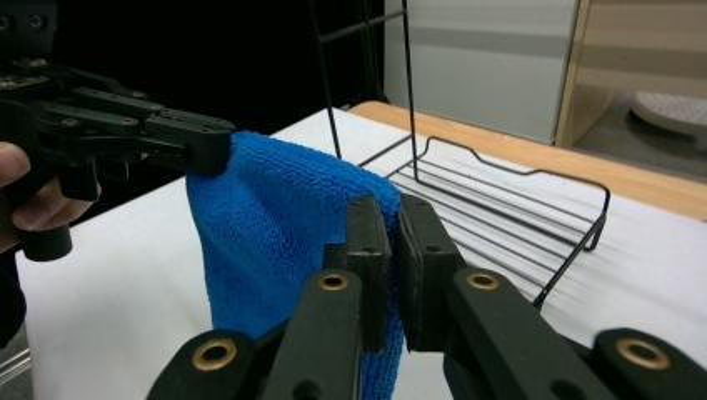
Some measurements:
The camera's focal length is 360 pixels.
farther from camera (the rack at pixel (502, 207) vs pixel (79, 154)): The rack at pixel (502, 207)
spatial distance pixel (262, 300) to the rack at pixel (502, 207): 0.291 m
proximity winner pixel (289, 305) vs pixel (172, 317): Pixel (289, 305)
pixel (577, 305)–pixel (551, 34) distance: 1.287 m
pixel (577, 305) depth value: 0.275 m
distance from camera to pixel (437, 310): 0.078 m
